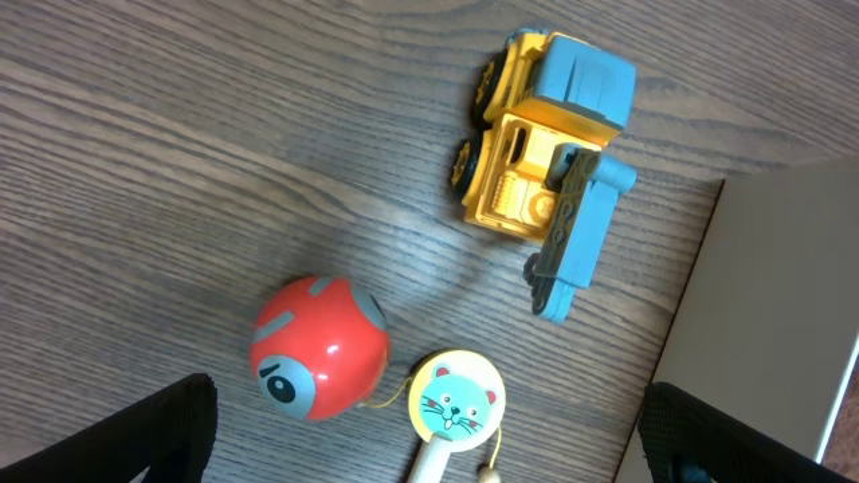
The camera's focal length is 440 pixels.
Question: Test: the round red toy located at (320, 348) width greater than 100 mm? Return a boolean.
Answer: false

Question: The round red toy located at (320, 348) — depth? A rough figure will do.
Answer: 161 mm

